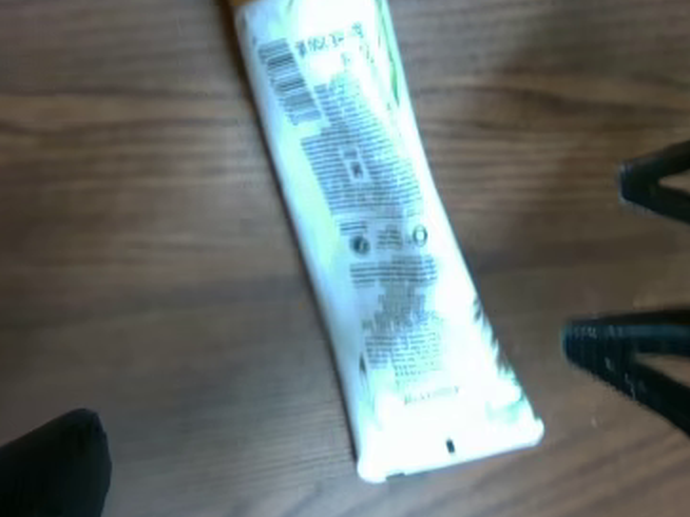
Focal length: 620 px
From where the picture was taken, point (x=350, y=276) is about 22.2 centimeters away.
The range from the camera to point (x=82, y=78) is 21.5 centimeters.
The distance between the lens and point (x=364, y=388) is 23.7 centimeters.
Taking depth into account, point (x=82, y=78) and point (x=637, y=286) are 24.4 centimeters apart.
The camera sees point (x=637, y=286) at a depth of 27.7 centimeters.
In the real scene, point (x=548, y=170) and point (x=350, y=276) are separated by 10.1 centimeters, point to point.
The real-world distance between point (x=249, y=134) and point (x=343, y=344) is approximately 8.5 centimeters.
